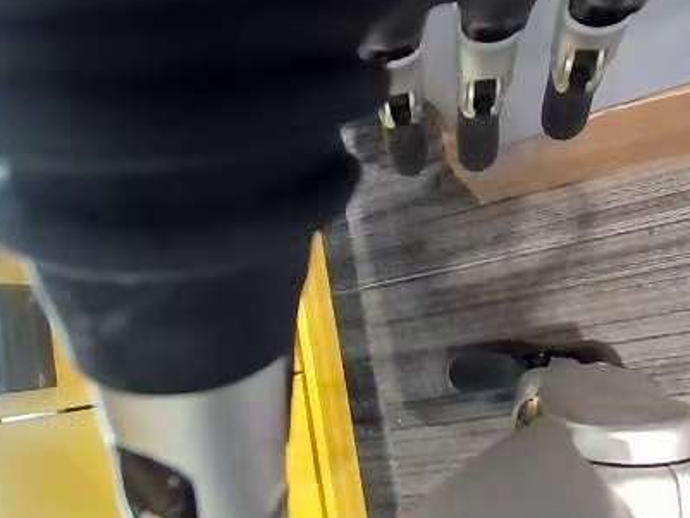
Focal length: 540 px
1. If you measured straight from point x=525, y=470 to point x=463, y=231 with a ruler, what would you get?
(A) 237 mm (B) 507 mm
(B) 507 mm
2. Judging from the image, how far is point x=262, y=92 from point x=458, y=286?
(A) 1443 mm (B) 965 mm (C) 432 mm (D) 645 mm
(D) 645 mm
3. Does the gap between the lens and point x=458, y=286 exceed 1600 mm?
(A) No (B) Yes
(A) No
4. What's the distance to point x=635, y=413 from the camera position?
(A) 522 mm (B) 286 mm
(B) 286 mm
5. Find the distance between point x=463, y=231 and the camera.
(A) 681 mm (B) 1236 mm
(A) 681 mm
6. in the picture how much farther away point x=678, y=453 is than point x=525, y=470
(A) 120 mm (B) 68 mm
(B) 68 mm
